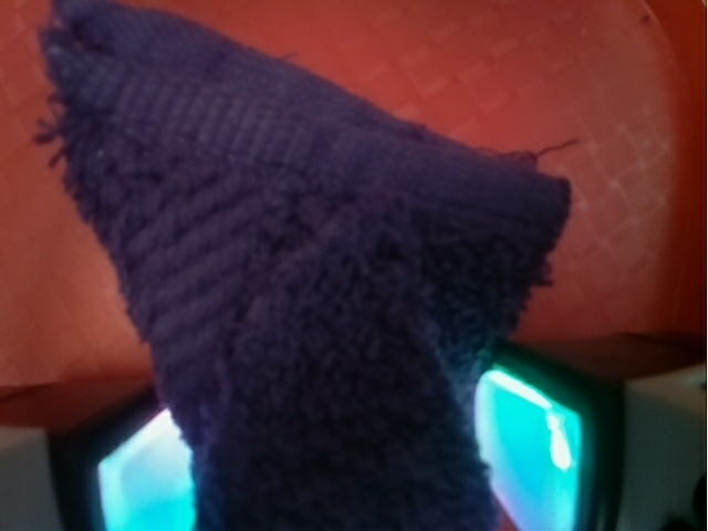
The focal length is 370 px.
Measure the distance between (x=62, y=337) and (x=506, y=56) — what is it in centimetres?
10.2

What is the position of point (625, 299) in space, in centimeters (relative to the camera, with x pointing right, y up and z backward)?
(5.7, -0.6, -6.8)

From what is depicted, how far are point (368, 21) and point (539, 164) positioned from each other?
0.04 m

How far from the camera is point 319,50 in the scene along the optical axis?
2.68 inches

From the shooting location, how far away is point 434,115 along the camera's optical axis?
68 mm

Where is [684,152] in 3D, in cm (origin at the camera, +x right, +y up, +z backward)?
(7.4, 2.5, -6.9)

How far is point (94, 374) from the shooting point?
6.7 cm

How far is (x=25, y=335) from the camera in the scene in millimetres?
67

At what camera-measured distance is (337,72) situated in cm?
6.8

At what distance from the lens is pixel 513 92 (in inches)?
2.70

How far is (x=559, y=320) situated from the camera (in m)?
0.07

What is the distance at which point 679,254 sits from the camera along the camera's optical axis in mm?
68

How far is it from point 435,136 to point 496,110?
1.3 cm

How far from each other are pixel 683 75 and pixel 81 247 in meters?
0.13

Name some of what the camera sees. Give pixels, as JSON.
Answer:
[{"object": "purple cloth scrap", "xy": [320, 332]}]
